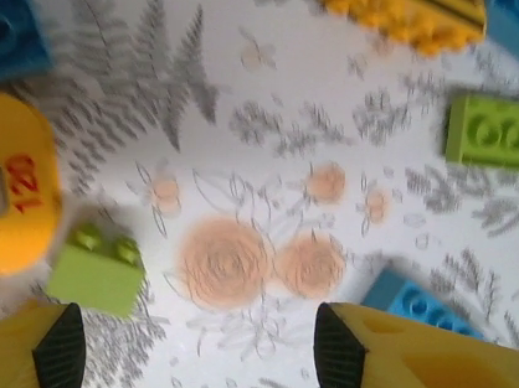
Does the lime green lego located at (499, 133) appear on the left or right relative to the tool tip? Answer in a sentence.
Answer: Aligning the TCP with the lime green lego located at (499, 133) requires a shift to the right.
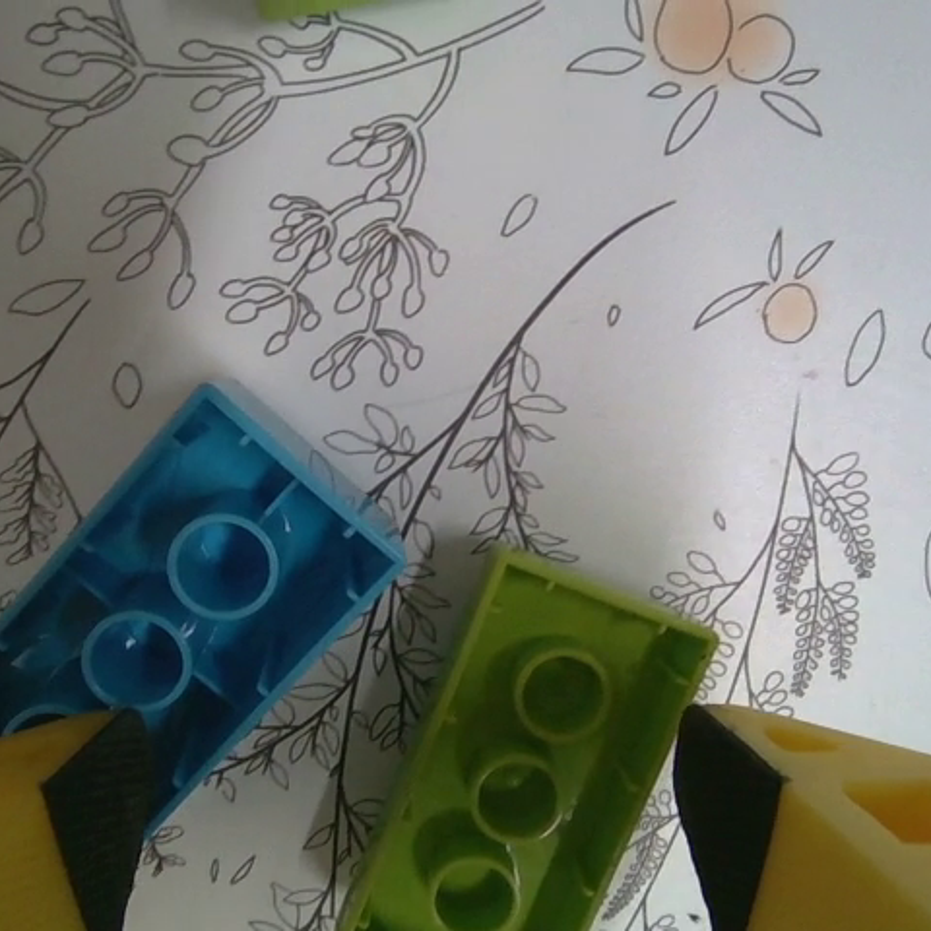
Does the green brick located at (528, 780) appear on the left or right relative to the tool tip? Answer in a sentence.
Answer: Aligning the TCP with the green brick located at (528, 780) requires a shift to the right.
